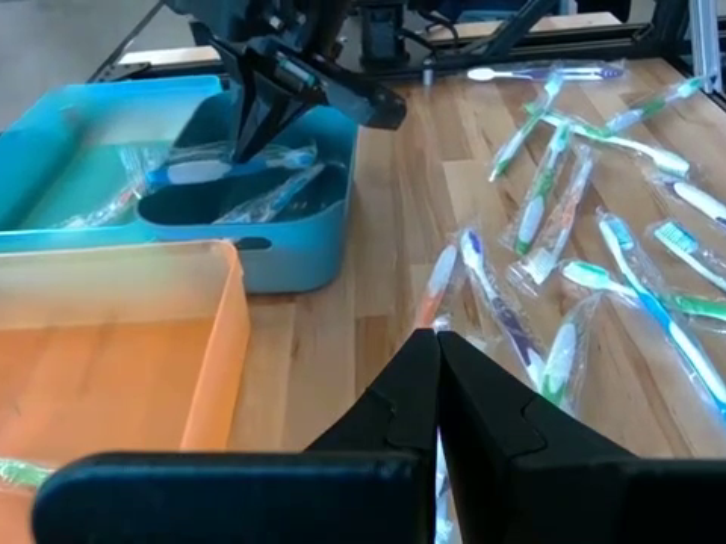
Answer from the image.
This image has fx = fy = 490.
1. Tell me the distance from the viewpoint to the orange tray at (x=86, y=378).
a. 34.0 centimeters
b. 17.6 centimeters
a.
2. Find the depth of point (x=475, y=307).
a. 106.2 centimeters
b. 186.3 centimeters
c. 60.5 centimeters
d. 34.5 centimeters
d.
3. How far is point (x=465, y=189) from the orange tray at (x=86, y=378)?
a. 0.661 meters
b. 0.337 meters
b.
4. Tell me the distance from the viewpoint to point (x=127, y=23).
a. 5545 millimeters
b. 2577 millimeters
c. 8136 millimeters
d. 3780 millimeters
d.
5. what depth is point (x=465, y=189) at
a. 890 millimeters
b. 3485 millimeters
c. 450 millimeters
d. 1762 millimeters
c.
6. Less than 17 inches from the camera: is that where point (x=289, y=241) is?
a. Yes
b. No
a.
